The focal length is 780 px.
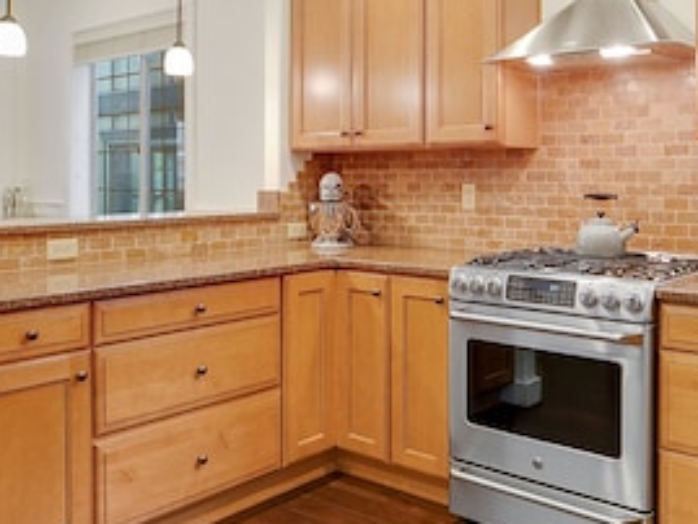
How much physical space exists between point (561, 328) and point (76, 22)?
478cm

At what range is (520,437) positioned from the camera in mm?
2738

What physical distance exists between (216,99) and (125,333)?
2389 mm

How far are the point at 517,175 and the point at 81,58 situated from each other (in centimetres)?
386

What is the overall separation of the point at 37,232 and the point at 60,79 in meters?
3.48

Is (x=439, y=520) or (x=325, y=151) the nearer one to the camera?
(x=439, y=520)

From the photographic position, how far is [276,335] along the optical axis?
10.3 ft

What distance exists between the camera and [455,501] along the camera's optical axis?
2943mm

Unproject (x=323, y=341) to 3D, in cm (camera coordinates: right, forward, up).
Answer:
(-9, 332, -32)

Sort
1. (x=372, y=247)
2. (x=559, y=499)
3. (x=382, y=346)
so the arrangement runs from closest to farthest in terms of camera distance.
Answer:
(x=559, y=499) → (x=382, y=346) → (x=372, y=247)

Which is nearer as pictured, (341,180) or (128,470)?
(128,470)

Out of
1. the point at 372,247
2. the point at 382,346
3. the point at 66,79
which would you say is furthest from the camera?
the point at 66,79

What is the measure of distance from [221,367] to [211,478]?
0.39m

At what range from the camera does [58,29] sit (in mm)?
6111

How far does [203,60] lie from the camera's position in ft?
15.8

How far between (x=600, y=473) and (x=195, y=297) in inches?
58.9

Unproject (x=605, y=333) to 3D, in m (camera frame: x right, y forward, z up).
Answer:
(0.82, 2.43, -0.22)

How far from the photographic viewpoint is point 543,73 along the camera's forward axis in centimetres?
325

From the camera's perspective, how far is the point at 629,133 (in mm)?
3028

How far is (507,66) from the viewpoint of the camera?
123 inches

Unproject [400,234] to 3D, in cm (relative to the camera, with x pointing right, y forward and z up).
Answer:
(27, 389, 15)

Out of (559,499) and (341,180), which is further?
(341,180)

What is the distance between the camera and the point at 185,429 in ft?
9.46
